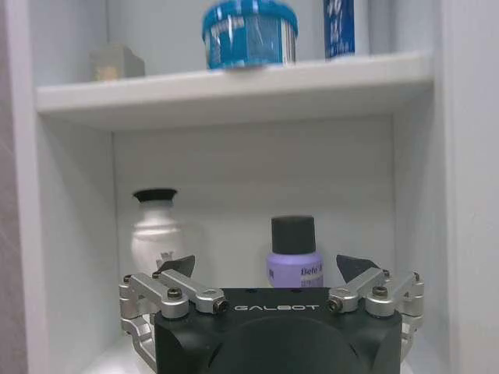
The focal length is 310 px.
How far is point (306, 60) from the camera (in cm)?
26.7
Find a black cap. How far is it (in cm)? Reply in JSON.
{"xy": [293, 231], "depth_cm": 22.6}
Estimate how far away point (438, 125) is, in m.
0.179
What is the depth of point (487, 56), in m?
0.161
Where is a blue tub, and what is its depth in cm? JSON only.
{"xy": [246, 33], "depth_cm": 19.0}
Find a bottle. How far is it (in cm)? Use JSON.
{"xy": [293, 261], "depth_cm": 22.4}
